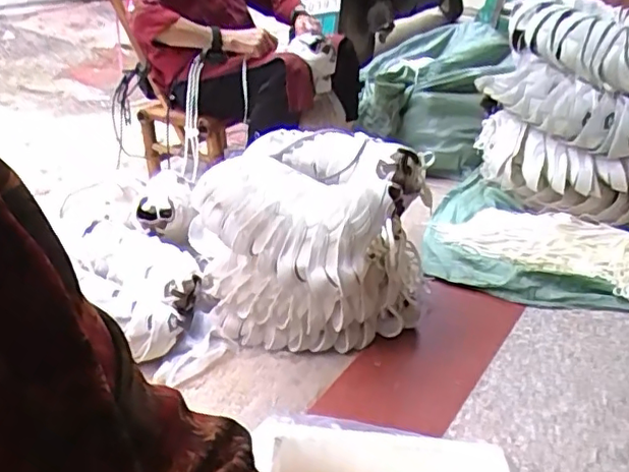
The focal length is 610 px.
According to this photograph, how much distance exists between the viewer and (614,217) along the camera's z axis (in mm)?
1508

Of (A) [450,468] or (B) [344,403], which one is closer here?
(A) [450,468]

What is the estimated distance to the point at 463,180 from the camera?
187.1 centimetres

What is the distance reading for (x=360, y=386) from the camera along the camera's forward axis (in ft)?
3.907

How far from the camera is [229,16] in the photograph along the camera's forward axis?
189.5 centimetres

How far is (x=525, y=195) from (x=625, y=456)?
76.5 cm

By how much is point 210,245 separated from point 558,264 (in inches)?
32.62

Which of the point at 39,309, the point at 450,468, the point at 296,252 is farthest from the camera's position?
the point at 296,252

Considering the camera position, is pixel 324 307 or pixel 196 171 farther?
pixel 196 171

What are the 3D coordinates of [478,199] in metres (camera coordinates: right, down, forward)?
(0.489, -0.107, 1.817)

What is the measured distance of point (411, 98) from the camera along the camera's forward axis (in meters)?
2.000

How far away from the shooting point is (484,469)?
0.842 meters

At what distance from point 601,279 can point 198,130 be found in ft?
3.835

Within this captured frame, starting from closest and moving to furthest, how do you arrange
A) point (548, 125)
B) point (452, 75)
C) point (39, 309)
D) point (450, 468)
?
point (39, 309) → point (450, 468) → point (548, 125) → point (452, 75)

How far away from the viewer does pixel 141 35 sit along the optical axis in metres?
1.579

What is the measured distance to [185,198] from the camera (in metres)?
1.464

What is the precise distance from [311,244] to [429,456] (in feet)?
1.359

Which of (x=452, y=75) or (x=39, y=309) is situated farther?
(x=452, y=75)

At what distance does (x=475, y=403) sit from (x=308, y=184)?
0.518m

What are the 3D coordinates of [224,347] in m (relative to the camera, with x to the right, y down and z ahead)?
(-0.186, 0.230, 1.259)

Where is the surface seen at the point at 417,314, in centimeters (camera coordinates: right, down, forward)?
(21.9, 16.7, 129.4)

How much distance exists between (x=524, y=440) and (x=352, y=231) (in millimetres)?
472

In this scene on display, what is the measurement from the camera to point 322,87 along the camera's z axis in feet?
5.737
